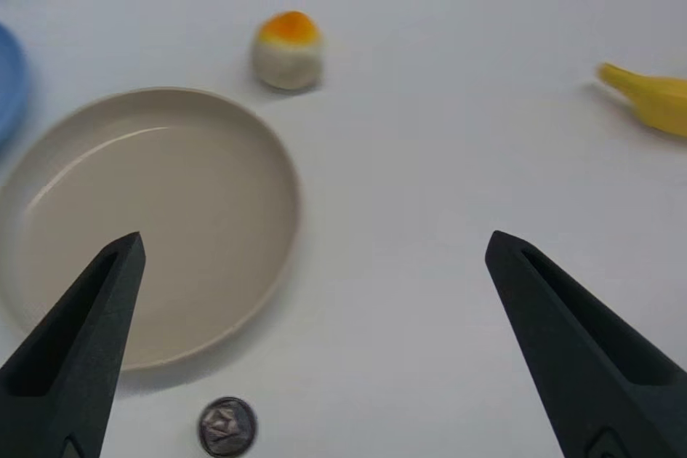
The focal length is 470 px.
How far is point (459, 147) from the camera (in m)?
0.35
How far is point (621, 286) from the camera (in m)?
0.30
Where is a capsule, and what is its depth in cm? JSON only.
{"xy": [226, 428], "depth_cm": 27.3}
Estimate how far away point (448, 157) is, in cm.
35.0
